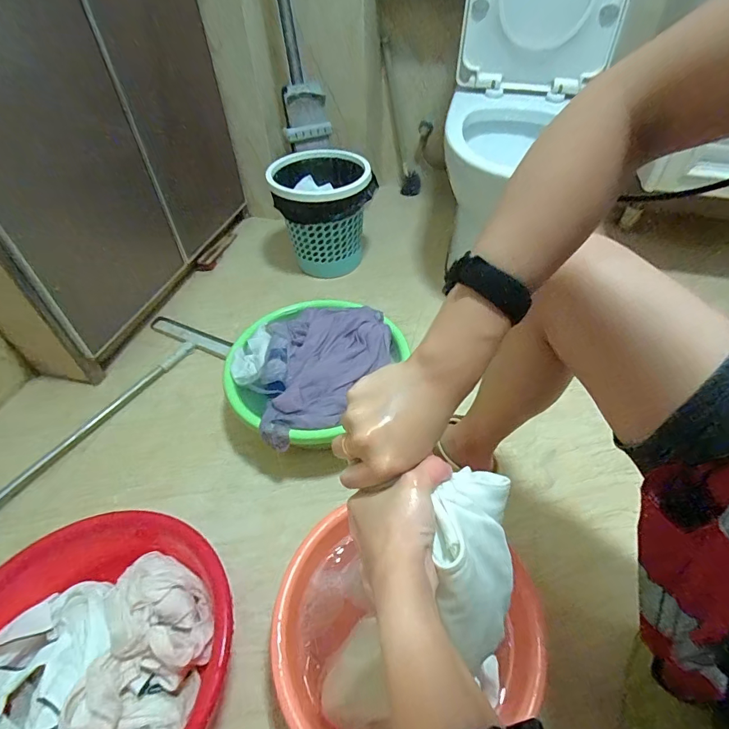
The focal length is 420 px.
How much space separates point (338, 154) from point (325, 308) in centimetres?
53.5

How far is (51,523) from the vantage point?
77.9 cm

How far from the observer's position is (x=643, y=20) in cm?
95.7

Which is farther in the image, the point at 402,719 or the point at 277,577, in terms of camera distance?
the point at 277,577

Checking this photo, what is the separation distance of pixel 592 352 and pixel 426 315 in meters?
0.580

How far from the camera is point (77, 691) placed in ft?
1.720

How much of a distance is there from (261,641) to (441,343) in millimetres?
589

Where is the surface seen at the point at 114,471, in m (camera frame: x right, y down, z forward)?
(-0.490, 0.210, 0.841)

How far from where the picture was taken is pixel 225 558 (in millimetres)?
718

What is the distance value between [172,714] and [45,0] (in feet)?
3.893

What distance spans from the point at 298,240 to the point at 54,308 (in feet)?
1.856

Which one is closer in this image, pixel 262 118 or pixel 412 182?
pixel 262 118

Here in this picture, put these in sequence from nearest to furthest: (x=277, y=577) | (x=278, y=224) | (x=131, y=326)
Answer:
(x=277, y=577), (x=131, y=326), (x=278, y=224)

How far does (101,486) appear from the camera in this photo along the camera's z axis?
82.4 centimetres

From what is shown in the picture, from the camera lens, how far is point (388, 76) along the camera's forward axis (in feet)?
4.274

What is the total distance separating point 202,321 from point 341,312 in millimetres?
434

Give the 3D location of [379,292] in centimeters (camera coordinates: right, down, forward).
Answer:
(4.6, -21.2, 122.5)

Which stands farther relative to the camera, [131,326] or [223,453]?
[131,326]

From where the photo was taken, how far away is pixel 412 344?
1.066 metres

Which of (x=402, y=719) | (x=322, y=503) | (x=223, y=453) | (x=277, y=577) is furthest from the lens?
(x=223, y=453)

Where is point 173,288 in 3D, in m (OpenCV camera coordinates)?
(-0.508, -0.203, 1.134)

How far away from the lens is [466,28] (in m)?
0.983

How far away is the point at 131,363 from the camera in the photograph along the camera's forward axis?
40.55 inches
